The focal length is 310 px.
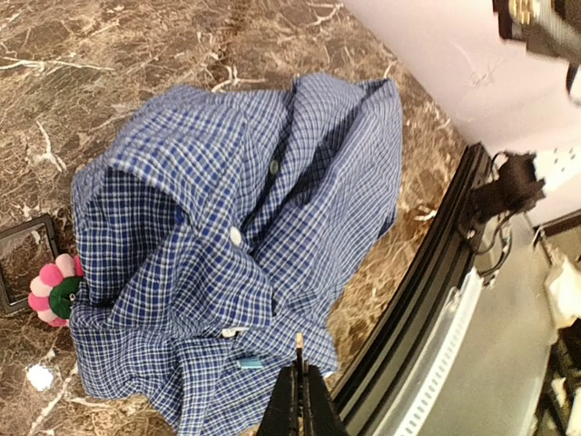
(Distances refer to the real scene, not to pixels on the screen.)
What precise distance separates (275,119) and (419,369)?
34.3cm

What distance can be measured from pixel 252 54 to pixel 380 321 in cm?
38.5

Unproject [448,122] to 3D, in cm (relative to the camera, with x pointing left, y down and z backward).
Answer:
(-34.3, -19.9, -58.1)

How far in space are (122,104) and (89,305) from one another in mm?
216

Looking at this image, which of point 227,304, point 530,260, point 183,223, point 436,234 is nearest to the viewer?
point 183,223

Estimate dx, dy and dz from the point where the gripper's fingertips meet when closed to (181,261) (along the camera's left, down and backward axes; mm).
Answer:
(59, -30, -67)

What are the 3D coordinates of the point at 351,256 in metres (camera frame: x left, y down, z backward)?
(-0.071, 0.044, -0.334)

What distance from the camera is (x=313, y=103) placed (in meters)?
0.279

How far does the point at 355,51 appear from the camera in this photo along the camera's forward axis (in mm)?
512

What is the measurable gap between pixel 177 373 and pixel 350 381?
185 millimetres

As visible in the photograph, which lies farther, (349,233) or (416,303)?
(416,303)

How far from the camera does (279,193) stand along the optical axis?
23.9 centimetres

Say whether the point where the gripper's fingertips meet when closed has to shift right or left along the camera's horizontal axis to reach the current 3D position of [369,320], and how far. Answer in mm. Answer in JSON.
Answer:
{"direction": "right", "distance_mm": 92}

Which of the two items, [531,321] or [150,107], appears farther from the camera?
[531,321]

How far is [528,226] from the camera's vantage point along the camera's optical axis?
2.080 ft

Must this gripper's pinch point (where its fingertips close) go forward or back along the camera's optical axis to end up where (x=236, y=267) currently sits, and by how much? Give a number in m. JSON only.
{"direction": "forward", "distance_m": 0.076}

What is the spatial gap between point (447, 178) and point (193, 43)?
0.463 m

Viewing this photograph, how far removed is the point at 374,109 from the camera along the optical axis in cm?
32.0

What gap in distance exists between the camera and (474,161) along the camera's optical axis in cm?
57.1

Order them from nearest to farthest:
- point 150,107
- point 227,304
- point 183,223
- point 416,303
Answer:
point 183,223 → point 227,304 → point 150,107 → point 416,303

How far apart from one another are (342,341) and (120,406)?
0.755 ft

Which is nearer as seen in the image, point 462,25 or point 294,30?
point 294,30

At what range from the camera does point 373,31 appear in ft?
1.994

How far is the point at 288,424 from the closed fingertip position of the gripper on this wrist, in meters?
0.031

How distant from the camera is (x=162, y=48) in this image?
0.332 meters

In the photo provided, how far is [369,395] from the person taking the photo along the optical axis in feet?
0.995

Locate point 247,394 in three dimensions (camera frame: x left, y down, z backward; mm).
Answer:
(34, 158, -243)
